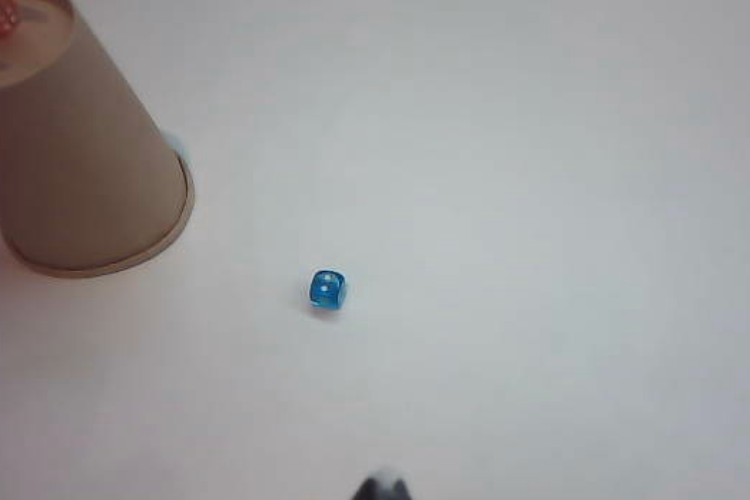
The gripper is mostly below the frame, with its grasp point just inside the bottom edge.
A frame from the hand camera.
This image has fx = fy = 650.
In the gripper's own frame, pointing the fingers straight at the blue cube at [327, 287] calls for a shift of 4.0 centimetres left and 6.9 centimetres down.
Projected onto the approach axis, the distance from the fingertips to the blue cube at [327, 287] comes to 13.9 centimetres.
